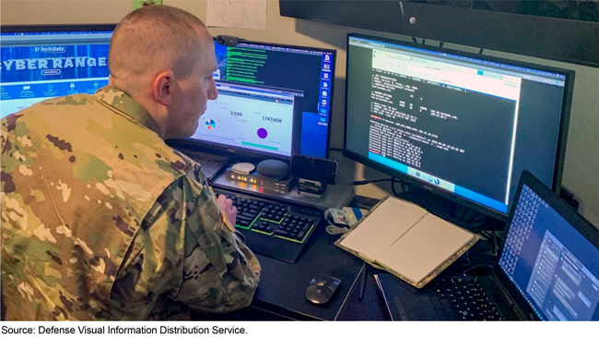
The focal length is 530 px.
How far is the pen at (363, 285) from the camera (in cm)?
111.1
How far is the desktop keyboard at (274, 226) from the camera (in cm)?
129.7
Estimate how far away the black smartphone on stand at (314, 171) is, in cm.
142.8
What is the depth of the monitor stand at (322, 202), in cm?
145.8
